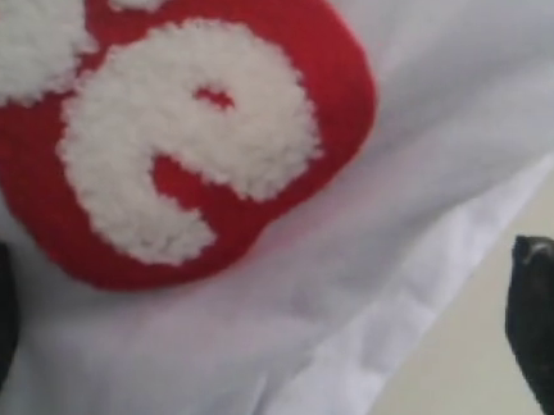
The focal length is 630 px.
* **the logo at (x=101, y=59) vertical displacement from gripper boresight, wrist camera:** Up by 4.3 centimetres.
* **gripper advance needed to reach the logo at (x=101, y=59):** 0.6 centimetres.
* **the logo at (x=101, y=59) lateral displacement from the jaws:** Left by 2.8 centimetres.
